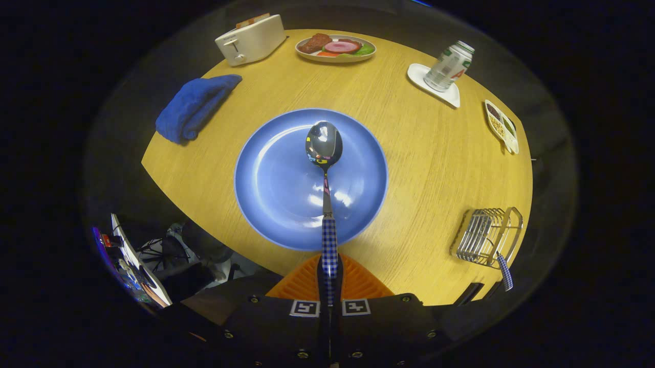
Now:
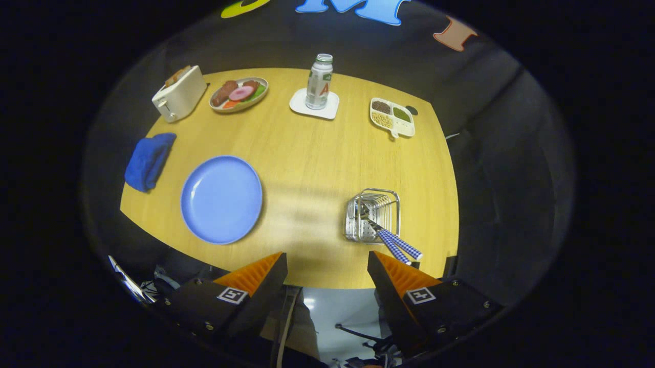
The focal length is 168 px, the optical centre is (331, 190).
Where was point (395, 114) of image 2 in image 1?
[504, 124]
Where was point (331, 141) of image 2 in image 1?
[458, 133]
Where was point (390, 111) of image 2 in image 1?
[500, 119]
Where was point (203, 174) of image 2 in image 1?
[286, 127]
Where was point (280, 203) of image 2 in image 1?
[399, 195]
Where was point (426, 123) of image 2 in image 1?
[521, 142]
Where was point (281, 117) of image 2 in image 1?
[399, 85]
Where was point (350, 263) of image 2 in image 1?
[440, 283]
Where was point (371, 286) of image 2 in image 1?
[441, 307]
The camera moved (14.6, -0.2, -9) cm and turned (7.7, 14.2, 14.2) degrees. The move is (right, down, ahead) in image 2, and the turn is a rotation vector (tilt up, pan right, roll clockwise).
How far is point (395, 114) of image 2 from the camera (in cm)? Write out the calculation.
Match in image 1: (504, 124)
Lens distortion: too large to triangulate
Depth ≈ 45.8 cm
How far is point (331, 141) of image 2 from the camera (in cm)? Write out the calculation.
Match in image 1: (458, 133)
Lens distortion: too large to triangulate
Depth ≈ 39.9 cm
